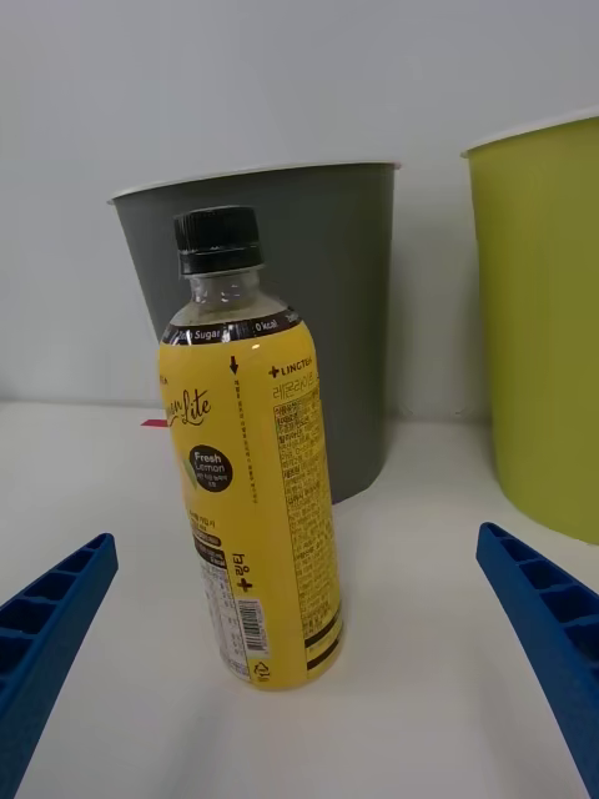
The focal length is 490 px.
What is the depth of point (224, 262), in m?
0.17
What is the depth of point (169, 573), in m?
0.31
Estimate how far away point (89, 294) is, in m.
0.57
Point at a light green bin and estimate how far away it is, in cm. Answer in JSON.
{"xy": [543, 326], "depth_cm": 26.1}
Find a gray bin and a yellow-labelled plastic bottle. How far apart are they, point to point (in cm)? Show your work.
Gray bin: at (338, 313), depth ~ 31.1 cm
Yellow-labelled plastic bottle: at (250, 475), depth ~ 18.0 cm
Offset across the image ~ 9.3 cm
Depth offset = 31.1 - 18.0 = 13.1 cm
Total distance = sqrt(offset across the image**2 + depth offset**2) = sqrt(9.3**2 + 13.1**2) = 16.1 cm
